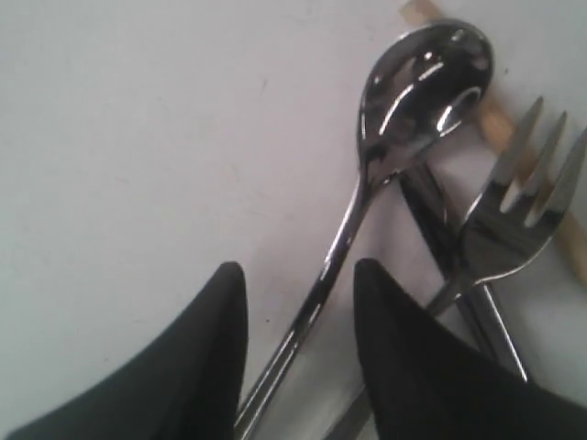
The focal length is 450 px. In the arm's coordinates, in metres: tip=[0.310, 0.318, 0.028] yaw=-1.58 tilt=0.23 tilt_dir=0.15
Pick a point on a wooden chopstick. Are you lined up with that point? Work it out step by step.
Wooden chopstick: at (500, 124)
Spot straight below the gripper: (292, 289)
Gap right in the picture ≈ 0.062 m
Gap up in the picture ≈ 0.054 m
Picture right, in the arm's axes = (cos(yaw), sin(yaw)) = (cos(-1.58), sin(-1.58)) = (-0.009, -1.000)
Picture up, in the arm's axes = (-sin(yaw), cos(yaw)) = (1.000, -0.009)
Move = gap right · picture right + gap up · picture up = 0.062 · (-0.009, -1.000) + 0.054 · (1.000, -0.009) = (0.053, -0.062) m
New position = tip + move = (0.310, 0.318) + (0.053, -0.062) = (0.363, 0.256) m
Distance to move = √(0.053² + (-0.062)²) = 0.082 m
Lined up (within 0.02 m)? 0.082 ≥ 0.02, so no
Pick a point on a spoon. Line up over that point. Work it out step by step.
Spoon: at (404, 102)
Spot straight below the gripper: (292, 289)
Gap right in the picture ≈ 0.031 m
Gap up in the picture ≈ 0.059 m
Picture right, in the arm's axes = (cos(yaw), sin(yaw)) = (cos(-1.58), sin(-1.58)) = (-0.009, -1.000)
Picture up, in the arm's axes = (-sin(yaw), cos(yaw)) = (1.000, -0.009)
Move = gap right · picture right + gap up · picture up = 0.031 · (-0.009, -1.000) + 0.059 · (1.000, -0.009) = (0.059, -0.032) m
New position = tip + move = (0.310, 0.318) + (0.059, -0.032) = (0.369, 0.286) m
Distance to move = √(0.059² + (-0.032)²) = 0.067 m
Lined up to begin with (within 0.02 m)? 0.067 ≥ 0.02, so no
